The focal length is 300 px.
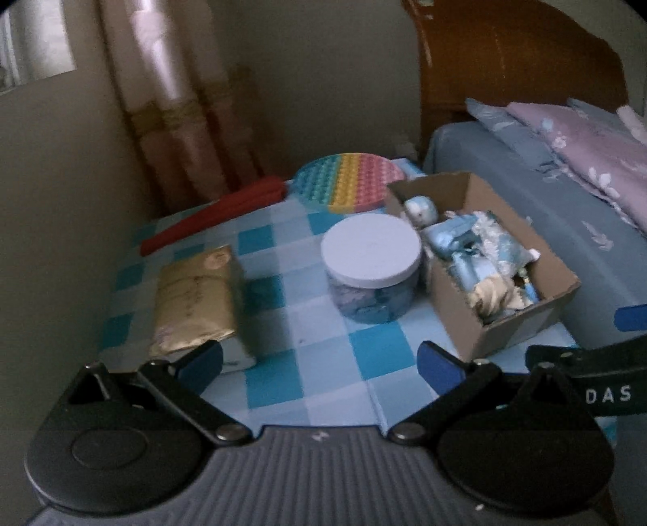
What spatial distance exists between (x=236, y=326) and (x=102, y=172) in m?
0.405

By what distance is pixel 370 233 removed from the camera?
0.294 meters

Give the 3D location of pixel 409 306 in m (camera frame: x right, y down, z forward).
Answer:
(0.092, 0.037, 0.303)

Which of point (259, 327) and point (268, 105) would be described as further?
point (268, 105)

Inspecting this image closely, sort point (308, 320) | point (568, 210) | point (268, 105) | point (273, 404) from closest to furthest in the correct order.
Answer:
point (273, 404)
point (308, 320)
point (568, 210)
point (268, 105)

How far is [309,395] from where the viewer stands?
255 mm

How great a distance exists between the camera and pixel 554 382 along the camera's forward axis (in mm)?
63

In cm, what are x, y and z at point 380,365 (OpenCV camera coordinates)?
(5.5, 8.7, 26.6)

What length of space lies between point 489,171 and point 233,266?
2.560 feet

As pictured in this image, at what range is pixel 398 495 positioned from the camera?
0.038 meters

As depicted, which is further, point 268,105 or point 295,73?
point 268,105

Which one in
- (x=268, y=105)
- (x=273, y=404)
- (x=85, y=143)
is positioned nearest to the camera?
(x=273, y=404)

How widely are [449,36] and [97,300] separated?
1.266 metres

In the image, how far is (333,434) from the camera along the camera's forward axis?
0.186 feet

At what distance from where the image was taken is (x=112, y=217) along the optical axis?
0.427 m

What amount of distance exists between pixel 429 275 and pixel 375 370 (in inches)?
4.17

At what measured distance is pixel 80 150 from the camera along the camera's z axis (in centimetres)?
33.7

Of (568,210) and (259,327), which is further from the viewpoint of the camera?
(568,210)

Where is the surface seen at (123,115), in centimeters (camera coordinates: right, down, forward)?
(-42.3, -33.1, 47.9)

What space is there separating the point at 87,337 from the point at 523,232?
552 mm

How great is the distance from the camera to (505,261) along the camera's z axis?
26.2cm

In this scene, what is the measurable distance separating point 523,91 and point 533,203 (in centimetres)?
73.6

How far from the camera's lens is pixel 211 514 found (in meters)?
0.034
